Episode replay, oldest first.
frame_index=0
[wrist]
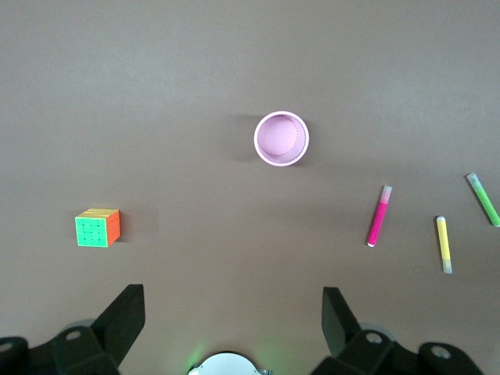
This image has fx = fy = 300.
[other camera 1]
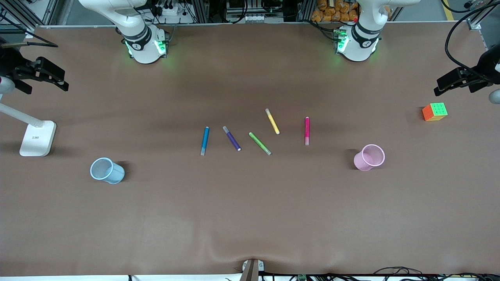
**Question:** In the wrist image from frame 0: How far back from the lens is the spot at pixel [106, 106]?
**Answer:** 58 cm

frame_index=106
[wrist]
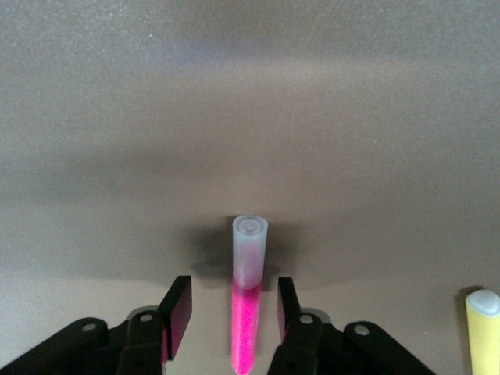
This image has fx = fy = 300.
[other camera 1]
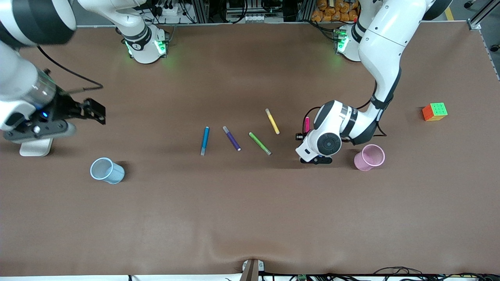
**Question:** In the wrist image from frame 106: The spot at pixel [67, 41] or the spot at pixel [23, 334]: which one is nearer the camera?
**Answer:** the spot at pixel [67, 41]

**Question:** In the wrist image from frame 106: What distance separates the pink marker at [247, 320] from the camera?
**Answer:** 16 cm

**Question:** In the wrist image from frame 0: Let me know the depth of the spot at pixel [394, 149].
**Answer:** 60 cm

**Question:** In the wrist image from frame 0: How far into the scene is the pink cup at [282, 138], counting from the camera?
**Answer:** 59 cm

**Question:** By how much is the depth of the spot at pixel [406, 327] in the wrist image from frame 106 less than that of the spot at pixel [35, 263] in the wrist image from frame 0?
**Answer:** 47 cm

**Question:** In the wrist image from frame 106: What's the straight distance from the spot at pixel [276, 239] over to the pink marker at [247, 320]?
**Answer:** 5 cm

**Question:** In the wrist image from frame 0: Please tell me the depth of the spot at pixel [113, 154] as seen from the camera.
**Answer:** 60 cm

